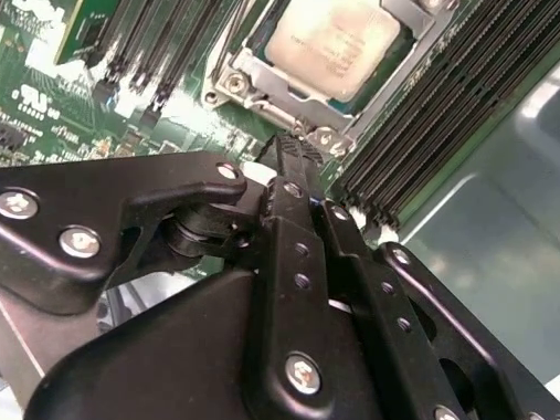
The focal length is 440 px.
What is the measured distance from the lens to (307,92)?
0.601 feet

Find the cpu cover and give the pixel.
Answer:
(287, 87)

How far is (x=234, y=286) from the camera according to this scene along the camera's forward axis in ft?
0.270

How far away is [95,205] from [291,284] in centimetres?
3.8

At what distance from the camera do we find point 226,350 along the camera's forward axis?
0.069m

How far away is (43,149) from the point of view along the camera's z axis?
7.59 inches

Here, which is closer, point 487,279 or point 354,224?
point 354,224

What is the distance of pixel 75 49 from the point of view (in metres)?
0.148

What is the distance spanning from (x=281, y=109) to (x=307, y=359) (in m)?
0.137

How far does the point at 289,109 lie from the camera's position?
0.187 m

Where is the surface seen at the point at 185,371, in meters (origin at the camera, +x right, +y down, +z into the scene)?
(-0.013, 0.023, 0.062)

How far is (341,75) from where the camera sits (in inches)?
7.00

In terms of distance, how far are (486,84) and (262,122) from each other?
9.9 centimetres

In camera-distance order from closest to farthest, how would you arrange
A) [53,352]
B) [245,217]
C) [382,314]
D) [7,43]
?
[53,352]
[382,314]
[245,217]
[7,43]

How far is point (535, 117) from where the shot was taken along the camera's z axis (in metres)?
0.193

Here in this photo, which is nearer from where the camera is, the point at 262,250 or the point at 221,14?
the point at 262,250

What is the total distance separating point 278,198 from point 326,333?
50 mm

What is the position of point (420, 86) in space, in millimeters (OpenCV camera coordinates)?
(60, -53, 190)
